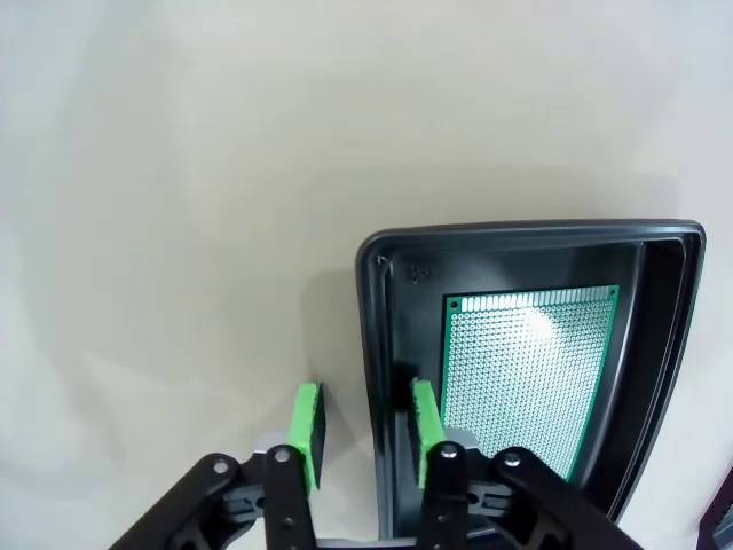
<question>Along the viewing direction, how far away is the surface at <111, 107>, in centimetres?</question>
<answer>The camera is 11.9cm from the surface at <111, 107>.</answer>
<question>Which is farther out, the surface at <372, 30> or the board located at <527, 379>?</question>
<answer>The board located at <527, 379> is the farther one.</answer>
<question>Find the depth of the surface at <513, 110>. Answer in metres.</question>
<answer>Its depth is about 0.132m.</answer>
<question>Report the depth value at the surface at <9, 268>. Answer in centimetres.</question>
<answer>Roughly 13.2cm.</answer>
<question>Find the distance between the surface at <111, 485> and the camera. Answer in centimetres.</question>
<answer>It's 17.3cm away.</answer>
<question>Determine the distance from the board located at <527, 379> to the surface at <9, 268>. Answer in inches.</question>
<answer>Approximately 9.3in.</answer>
